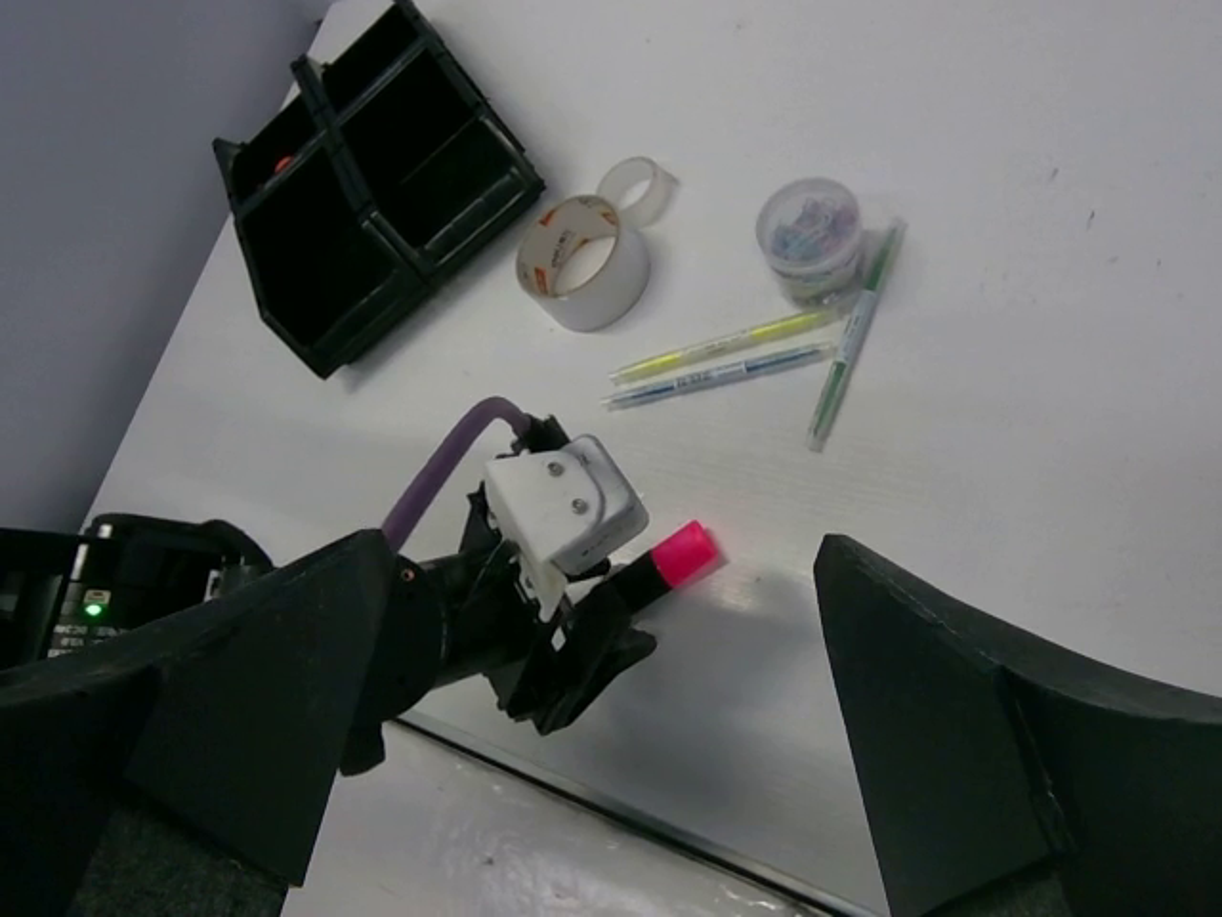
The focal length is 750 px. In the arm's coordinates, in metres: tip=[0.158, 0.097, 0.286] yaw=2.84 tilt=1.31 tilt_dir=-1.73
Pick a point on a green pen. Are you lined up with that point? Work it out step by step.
Green pen: at (863, 310)
Where the gripper would land if lowered straight down: (869, 685)
Error right in the picture ≈ 0.022 m
Error up in the picture ≈ 0.209 m
Picture right, in the arm's axes = (cos(yaw), sin(yaw)) = (cos(2.84), sin(2.84)) = (-0.955, 0.297)
Picture up, in the arm's axes = (-sin(yaw), cos(yaw)) = (-0.297, -0.955)
Move = error right * picture right + error up * picture up = 0.022 * (-0.955, 0.297) + 0.209 * (-0.297, -0.955) = (-0.083, -0.193) m
New position = tip + move = (0.158, 0.097) + (-0.083, -0.193) = (0.075, -0.096) m
Distance to move = sqrt((-0.083)^2 + (-0.193)^2) = 0.210 m
Lined up (within 0.02 m)? 0.210 >= 0.02, so no
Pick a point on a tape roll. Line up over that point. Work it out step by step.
Tape roll: at (579, 220)
Where the gripper would land if lowered straight down: (869, 685)
Error right in the picture ≈ -0.161 m
Error up in the picture ≈ 0.327 m
Picture right, in the arm's axes = (cos(yaw), sin(yaw)) = (cos(2.84), sin(2.84)) = (-0.955, 0.297)
Picture up, in the arm's axes = (-sin(yaw), cos(yaw)) = (-0.297, -0.955)
Move = error right * picture right + error up * picture up = -0.161 * (-0.955, 0.297) + 0.327 * (-0.297, -0.955) = (0.057, -0.360) m
New position = tip + move = (0.158, 0.097) + (0.057, -0.360) = (0.215, -0.263) m
Distance to move = sqrt(0.057^2 + (-0.360)^2) = 0.364 m
Already lined up (within 0.02 m)? 0.364 >= 0.02, so no
